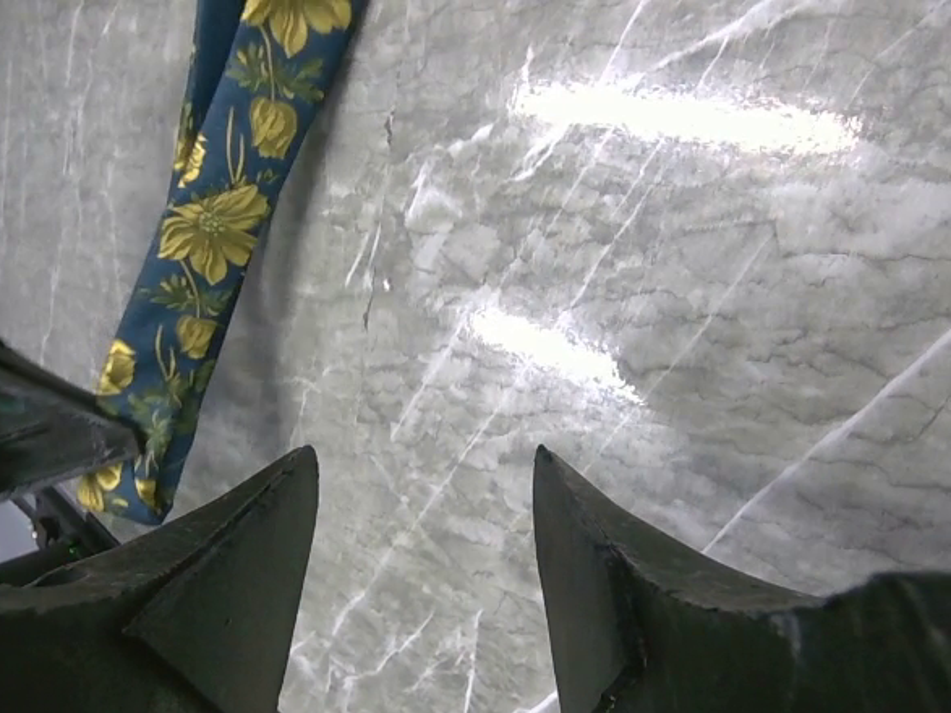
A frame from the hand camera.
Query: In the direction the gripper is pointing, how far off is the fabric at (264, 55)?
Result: Around 14.9 centimeters to go.
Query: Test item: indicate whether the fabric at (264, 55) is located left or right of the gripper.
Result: Confirmed: left.
